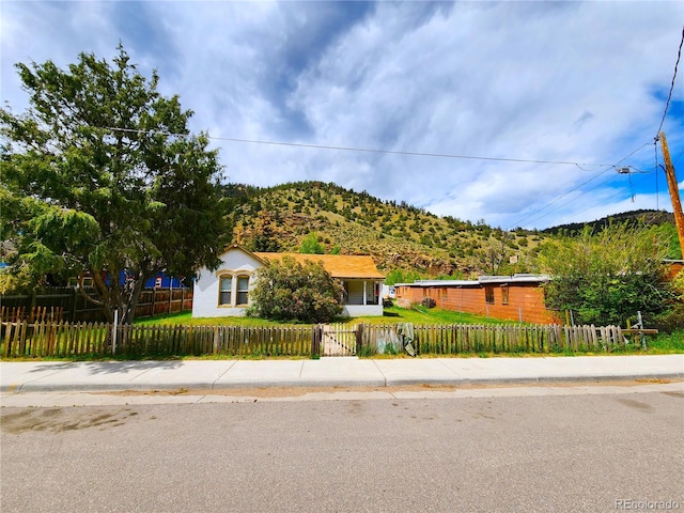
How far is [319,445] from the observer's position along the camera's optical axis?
13.7 feet

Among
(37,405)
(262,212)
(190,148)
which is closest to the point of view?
(37,405)

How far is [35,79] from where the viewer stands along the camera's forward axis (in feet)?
27.6

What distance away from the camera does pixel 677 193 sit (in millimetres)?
11031

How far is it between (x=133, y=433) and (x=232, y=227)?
7715mm

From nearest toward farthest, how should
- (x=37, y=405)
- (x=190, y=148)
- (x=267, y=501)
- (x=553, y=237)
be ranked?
(x=267, y=501) → (x=37, y=405) → (x=190, y=148) → (x=553, y=237)

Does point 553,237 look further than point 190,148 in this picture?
Yes

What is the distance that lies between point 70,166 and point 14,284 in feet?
13.0

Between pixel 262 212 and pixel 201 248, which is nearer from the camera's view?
pixel 201 248

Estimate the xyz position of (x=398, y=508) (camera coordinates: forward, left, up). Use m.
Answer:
(2.91, -0.49, -2.18)

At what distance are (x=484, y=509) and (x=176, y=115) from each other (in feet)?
36.2

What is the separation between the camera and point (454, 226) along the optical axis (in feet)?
227

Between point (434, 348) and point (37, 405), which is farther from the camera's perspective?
point (434, 348)

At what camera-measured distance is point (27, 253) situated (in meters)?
7.11

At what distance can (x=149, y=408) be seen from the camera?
552 cm

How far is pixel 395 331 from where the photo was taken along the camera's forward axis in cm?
955

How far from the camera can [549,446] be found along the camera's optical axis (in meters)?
4.15

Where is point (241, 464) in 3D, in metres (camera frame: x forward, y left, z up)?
(3.66, 1.10, -2.27)

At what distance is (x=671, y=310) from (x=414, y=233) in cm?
5057

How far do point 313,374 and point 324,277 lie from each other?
10829mm

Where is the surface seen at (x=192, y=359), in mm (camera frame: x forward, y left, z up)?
(8734, 3878, -2683)

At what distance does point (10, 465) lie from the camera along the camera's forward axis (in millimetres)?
3627

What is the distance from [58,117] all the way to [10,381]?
21.6 feet
